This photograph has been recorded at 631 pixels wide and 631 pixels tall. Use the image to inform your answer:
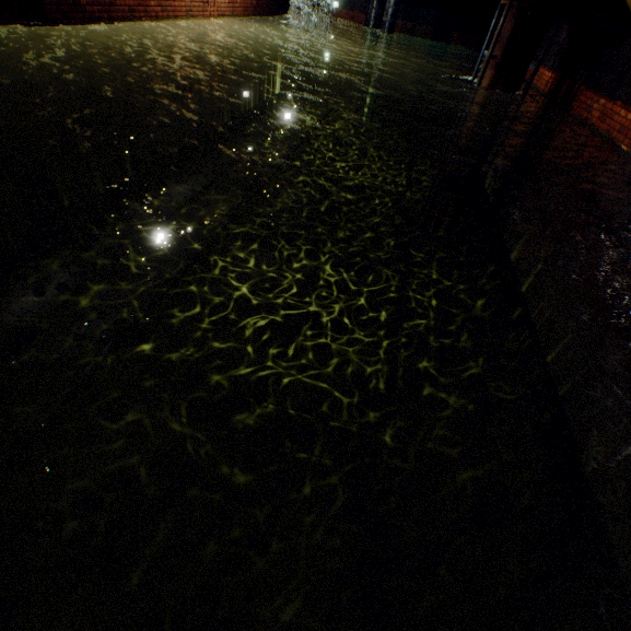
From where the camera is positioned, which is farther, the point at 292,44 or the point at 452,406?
the point at 292,44

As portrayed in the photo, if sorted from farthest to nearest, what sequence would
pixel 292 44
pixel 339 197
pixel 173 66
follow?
pixel 292 44, pixel 339 197, pixel 173 66

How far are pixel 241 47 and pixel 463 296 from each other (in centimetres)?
1212

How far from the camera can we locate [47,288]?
6403 millimetres

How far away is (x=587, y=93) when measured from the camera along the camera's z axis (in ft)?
23.4

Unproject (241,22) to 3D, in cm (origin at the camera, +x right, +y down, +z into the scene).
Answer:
(-262, -1030, 1231)

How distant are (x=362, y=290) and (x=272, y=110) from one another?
40.5ft

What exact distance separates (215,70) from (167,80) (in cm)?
292

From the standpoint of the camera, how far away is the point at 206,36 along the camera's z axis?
1050 cm

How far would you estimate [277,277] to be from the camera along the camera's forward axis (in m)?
8.62

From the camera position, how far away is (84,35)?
263 inches

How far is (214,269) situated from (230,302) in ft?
3.54

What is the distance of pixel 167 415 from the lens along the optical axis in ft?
18.1

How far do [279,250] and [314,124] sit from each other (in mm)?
11741

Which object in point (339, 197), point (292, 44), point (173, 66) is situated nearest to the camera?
point (173, 66)

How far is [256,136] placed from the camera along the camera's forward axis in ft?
46.4

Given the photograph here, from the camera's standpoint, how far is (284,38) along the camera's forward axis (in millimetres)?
16824

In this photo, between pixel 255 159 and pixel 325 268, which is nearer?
pixel 325 268

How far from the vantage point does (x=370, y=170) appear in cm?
1498

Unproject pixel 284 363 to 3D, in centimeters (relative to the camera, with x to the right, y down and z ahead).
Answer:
(-58, 91, 668)

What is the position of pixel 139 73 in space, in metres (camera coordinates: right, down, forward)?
(-4.15, -5.70, 8.29)

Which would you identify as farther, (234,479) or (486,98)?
(486,98)

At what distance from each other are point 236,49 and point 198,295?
407 inches
